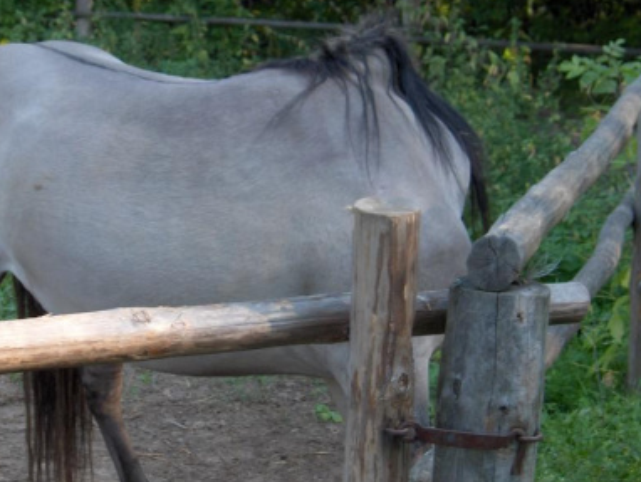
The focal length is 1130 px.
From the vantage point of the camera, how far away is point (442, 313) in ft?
6.80

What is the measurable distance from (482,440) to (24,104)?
2.05 meters

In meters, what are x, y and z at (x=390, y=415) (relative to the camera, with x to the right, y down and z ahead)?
(0.12, 0.30, 1.93)

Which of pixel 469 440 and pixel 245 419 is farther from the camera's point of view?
pixel 245 419

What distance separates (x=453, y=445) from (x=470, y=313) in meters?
0.23

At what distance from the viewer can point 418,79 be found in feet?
10.3

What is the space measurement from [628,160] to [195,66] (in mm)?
5459

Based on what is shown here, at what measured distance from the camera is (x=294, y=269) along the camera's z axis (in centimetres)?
283

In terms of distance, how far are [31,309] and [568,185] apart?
5.84 ft

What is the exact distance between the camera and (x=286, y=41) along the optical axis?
38.9 ft

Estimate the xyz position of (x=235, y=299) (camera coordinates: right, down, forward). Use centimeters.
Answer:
(-22, 15, 289)

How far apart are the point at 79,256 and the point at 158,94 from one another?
0.54 m

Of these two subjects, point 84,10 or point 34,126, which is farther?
point 84,10

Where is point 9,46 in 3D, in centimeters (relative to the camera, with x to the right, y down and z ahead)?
(-105, -66, 376)

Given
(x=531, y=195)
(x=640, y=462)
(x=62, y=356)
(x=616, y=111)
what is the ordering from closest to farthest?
(x=62, y=356) → (x=531, y=195) → (x=640, y=462) → (x=616, y=111)

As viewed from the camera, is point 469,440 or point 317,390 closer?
point 469,440

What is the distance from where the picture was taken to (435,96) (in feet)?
10.3

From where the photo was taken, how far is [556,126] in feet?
22.9

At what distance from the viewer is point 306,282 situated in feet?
9.31

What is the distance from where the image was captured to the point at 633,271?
15.2 feet

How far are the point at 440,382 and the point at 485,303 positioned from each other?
182 millimetres

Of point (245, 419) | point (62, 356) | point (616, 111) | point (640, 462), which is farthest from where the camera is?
point (245, 419)

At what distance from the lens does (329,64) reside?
3.15 meters
